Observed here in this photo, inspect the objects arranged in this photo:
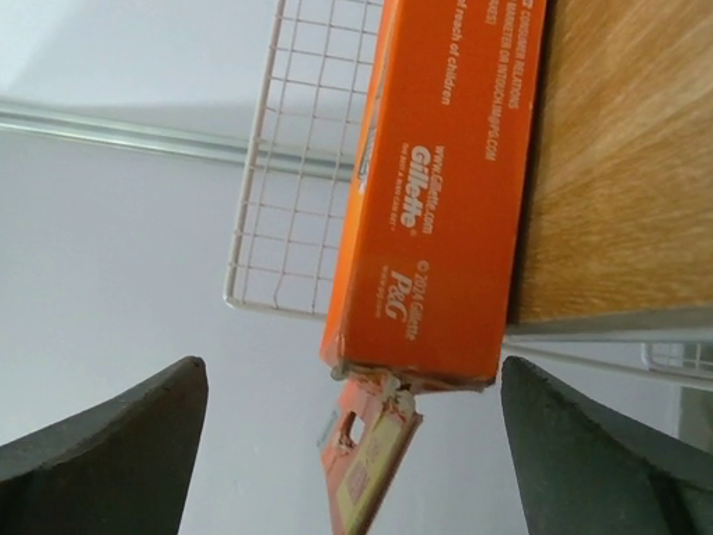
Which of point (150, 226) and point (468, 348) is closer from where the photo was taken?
point (468, 348)

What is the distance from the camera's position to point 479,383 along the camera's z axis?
0.079 meters

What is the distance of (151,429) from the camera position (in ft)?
0.356

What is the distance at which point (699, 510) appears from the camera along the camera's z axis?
0.060 m

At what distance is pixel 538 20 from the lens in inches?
3.51

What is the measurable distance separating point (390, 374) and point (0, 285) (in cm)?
76.2

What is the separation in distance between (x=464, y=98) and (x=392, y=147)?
0.014 metres

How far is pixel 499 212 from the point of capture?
0.083 m

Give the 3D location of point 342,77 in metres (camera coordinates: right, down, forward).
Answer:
(-0.013, -0.182, 0.536)

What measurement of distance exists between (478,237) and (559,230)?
0.041 ft

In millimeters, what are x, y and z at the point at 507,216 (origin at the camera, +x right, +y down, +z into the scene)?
(23, -8, 82)

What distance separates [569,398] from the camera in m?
0.107

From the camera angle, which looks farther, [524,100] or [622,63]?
[524,100]

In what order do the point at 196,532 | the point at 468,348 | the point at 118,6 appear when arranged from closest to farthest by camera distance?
1. the point at 468,348
2. the point at 118,6
3. the point at 196,532

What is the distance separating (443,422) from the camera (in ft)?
2.325

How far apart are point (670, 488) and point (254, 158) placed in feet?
0.604

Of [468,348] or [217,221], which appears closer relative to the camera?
[468,348]

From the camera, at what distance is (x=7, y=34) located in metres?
0.534

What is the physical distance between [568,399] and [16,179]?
78.2 cm

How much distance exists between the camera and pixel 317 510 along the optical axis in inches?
26.83

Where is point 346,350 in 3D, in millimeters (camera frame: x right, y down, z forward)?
(-1, 12, 78)

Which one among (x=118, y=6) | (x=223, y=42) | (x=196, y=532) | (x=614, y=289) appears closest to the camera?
(x=614, y=289)

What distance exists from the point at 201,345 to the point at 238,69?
34.1 cm
